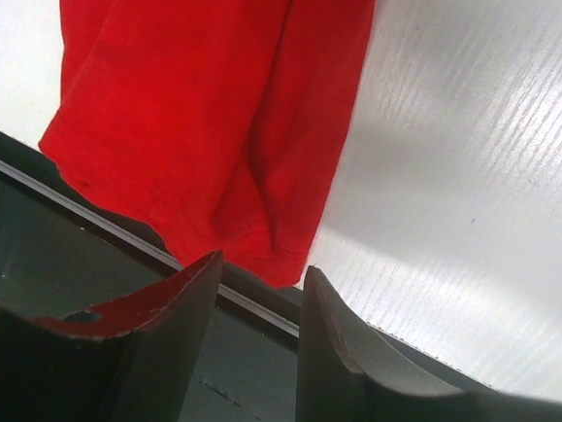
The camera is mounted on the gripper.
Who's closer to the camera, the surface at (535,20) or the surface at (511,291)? The surface at (535,20).
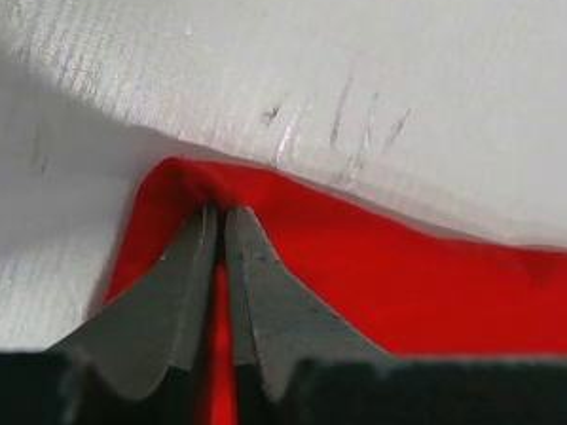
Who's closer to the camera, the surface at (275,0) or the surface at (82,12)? The surface at (82,12).
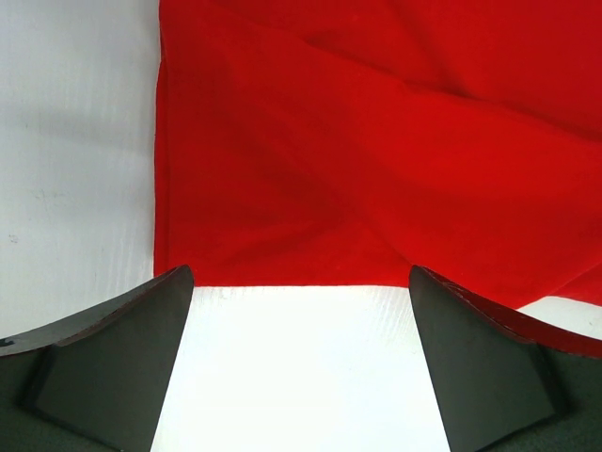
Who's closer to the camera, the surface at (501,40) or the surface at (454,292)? The surface at (454,292).
